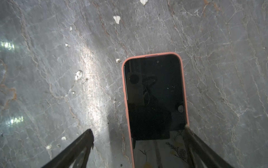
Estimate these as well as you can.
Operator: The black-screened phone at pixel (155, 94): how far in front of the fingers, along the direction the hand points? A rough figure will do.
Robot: About 4 centimeters.
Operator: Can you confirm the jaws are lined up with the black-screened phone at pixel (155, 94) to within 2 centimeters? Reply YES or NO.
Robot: NO
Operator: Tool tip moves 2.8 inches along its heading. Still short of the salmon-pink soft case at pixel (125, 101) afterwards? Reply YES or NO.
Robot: NO
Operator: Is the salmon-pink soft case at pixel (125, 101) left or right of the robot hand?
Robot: left
